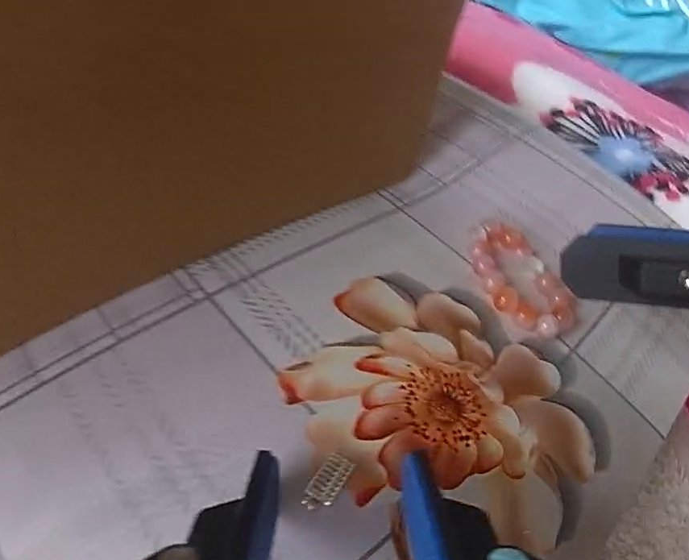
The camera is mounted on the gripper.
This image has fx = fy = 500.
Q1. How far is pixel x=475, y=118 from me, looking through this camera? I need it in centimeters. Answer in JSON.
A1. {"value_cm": 28.0}

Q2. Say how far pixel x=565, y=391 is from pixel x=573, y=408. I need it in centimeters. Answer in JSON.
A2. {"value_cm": 0.8}

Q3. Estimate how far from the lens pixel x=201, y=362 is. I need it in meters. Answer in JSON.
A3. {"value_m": 0.149}

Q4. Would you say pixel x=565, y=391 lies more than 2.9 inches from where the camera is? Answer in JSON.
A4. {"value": true}

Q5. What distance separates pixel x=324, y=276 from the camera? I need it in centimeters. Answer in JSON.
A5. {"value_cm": 18.6}

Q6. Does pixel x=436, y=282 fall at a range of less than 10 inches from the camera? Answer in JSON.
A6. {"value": true}

